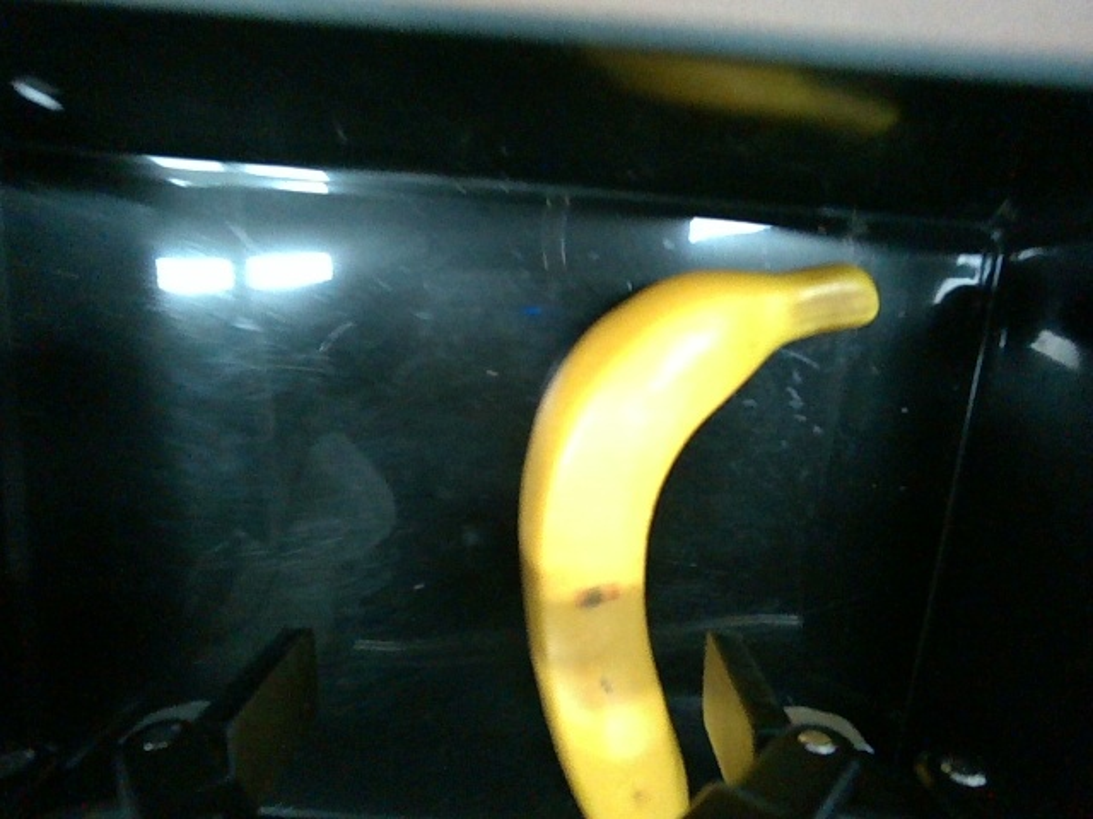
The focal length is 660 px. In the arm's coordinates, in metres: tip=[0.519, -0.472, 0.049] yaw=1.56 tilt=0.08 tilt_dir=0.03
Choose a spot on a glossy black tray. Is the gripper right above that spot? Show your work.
Glossy black tray: pixel (309, 565)
Spot straight below the gripper: (519, 580)
Offset right in the image ≈ -0.069 m
Offset up in the image ≈ 0.006 m
Image right, in the arm's axes = (cos(yaw), sin(yaw)) = (cos(1.56), sin(1.56)) = (0.011, 1.000)
Image up, in the arm's axes = (-sin(yaw), cos(yaw)) = (-1.000, 0.011)
Move = offset right × image right + offset up × image up = -0.069 × (0.011, 1.000) + 0.006 × (-1.000, 0.011) = (-0.007, -0.069) m
Goal = tip + move = (0.519, -0.472) + (-0.007, -0.069) = (0.512, -0.541) m
Length of the move = √((-0.007)² + (-0.069)²) = 0.069 m
Lined up (within 0.02 m)? 0.069 ≥ 0.02, so no
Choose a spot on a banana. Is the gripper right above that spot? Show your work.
Banana: pixel (615, 565)
Spot straight below the gripper: (519, 580)
Offset right in the image ≈ 0.027 m
Offset up in the image ≈ 0.021 m
Image right, in the arm's axes = (cos(yaw), sin(yaw)) = (cos(1.56), sin(1.56)) = (0.011, 1.000)
Image up, in the arm's axes = (-sin(yaw), cos(yaw)) = (-1.000, 0.011)
Move = offset right × image right + offset up × image up = 0.027 × (0.011, 1.000) + 0.021 × (-1.000, 0.011) = (-0.021, 0.027) m
Goal = tip + move = (0.519, -0.472) + (-0.021, 0.027) = (0.498, -0.445) m
Length of the move = √((-0.021)² + 0.027²) = 0.034 m
Lined up (within 0.02 m)? 0.034 ≥ 0.02, so no
